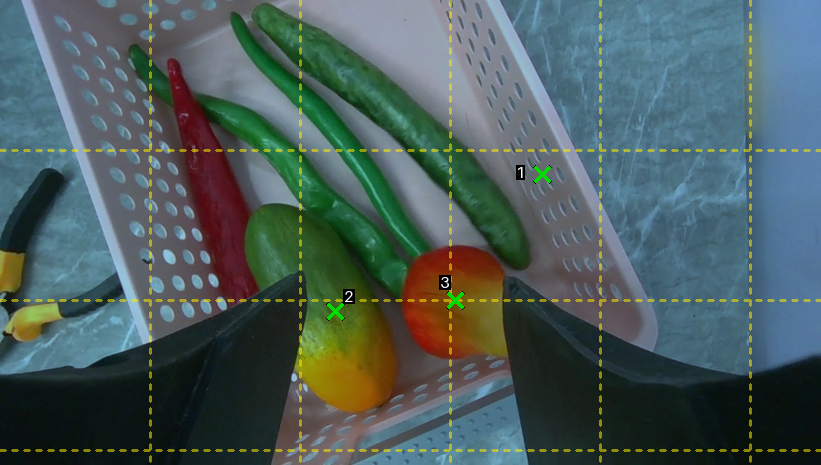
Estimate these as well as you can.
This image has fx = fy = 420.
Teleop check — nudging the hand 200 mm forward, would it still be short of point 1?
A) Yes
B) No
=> B) No
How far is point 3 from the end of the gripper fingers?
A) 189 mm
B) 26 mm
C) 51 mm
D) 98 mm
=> C) 51 mm
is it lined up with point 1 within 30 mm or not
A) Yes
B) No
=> B) No
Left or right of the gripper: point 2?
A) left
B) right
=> A) left
